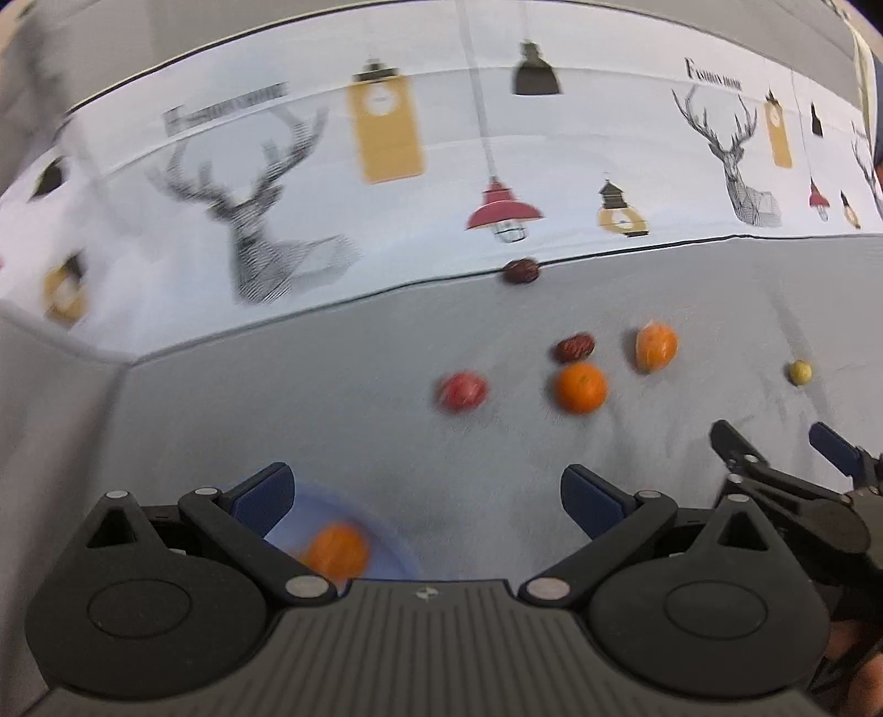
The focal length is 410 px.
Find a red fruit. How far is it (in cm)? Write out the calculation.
Pixel: (462, 392)
Endpoints: (434, 398), (488, 386)
Size in the image = √((488 - 434)² + (398 - 386)²) = 55 px
True size ≈ 4.1 cm
Distance = focal length × true size / size in the image = 410 × 4.1 / 55 = 30.6 cm
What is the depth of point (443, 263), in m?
0.37
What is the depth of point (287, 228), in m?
0.37
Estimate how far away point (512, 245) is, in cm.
37.7
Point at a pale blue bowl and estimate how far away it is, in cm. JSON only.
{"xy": [387, 544], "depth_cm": 22.3}
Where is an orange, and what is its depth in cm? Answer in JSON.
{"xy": [338, 553], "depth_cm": 21.4}
